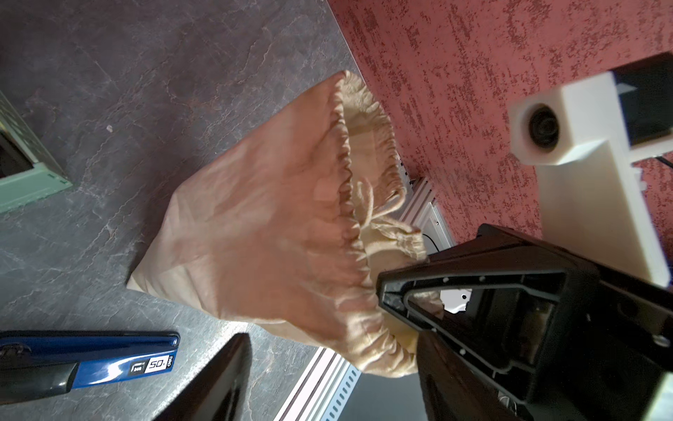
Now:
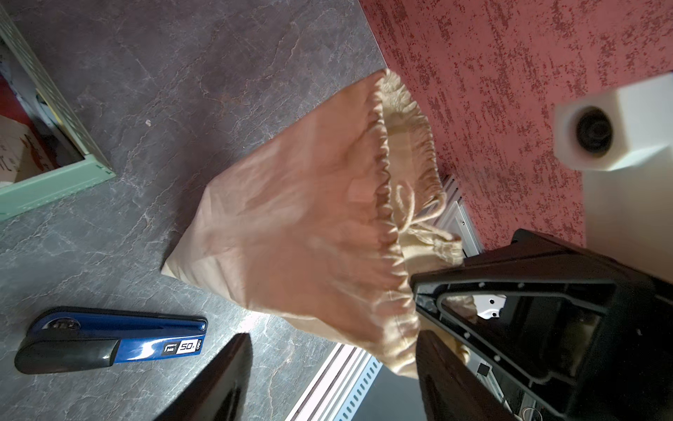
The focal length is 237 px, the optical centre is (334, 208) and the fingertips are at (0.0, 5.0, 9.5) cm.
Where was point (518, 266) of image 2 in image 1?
[479, 259]
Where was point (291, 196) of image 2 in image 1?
[259, 199]
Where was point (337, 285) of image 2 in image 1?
[304, 285]
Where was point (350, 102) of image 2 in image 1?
[314, 104]
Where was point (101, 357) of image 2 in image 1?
[57, 383]
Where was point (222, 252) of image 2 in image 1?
[191, 261]
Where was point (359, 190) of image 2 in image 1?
[324, 189]
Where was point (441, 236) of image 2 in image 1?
[402, 229]
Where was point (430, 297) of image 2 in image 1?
[397, 295]
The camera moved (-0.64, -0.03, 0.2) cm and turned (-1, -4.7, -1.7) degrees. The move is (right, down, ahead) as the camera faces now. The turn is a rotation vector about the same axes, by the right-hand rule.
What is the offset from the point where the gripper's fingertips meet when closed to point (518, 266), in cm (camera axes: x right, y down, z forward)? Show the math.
In image 1: (479, 259)
Lens distortion: small, but non-square pixels can throw off triangulation
Depth ≈ 11.4 cm
Right of the camera ≈ 8.9 cm
Down from the camera ≈ 2.6 cm
Offset = (right, down, depth) − fingertips = (8.9, 2.6, 11.4) − (0.0, 5.0, 9.5) = (8.9, -2.4, 1.9) cm
Between the fingers? no
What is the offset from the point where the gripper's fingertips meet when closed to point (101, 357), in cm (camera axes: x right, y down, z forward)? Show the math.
In image 1: (57, 383)
Lens distortion: small
Corrected for the turn = (57, 383) rotated by (1, 4.7, 1.7) degrees = (97, 355)
Parallax in x = 97 − 101 = -4 px, too small to triangulate
Depth ≈ 22.1 cm
Right of the camera ≈ -21.8 cm
Down from the camera ≈ 13.0 cm
Offset = (right, down, depth) − fingertips = (-21.8, 13.0, 22.1) − (0.0, 5.0, 9.5) = (-21.8, 8.0, 12.6) cm
Between the fingers? no
